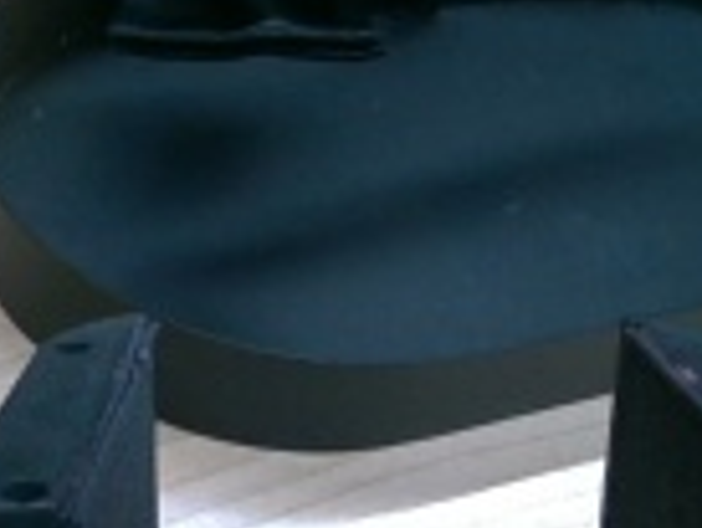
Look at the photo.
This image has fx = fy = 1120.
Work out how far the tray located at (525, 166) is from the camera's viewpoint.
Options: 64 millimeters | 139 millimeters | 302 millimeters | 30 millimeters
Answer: 302 millimeters
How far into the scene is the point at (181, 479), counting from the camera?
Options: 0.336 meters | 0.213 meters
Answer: 0.213 meters
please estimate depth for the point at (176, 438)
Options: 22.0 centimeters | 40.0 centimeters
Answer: 22.0 centimeters
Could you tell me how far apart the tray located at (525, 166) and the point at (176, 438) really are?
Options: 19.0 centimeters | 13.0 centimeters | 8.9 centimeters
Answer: 13.0 centimeters
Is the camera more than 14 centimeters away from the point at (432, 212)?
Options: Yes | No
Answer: Yes
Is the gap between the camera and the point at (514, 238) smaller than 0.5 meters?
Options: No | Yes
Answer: Yes
